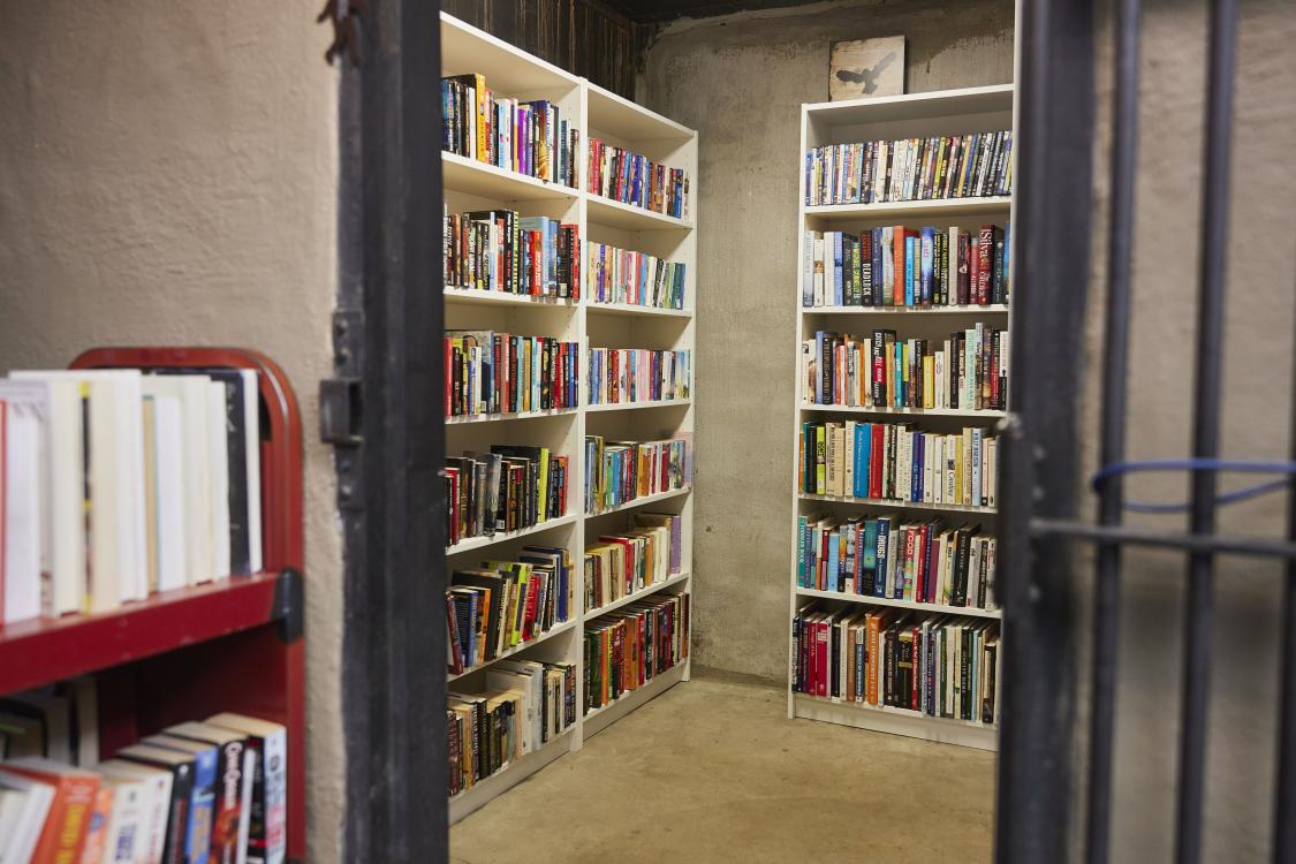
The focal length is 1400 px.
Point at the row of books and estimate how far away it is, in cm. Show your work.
Pixel: (899, 464)
Opposite edges: (797, 456), (997, 471)
Size in the image = sqrt((997 - 797)^2 + (471 - 456)^2) = 201 px
True size: about 67.0 cm
Distance from the camera = focal length * true size / size in the image = 1400 * 67.0 / 201 = 466.7 cm
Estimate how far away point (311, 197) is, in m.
2.551
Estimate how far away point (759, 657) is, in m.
5.246
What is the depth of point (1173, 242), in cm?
228.2
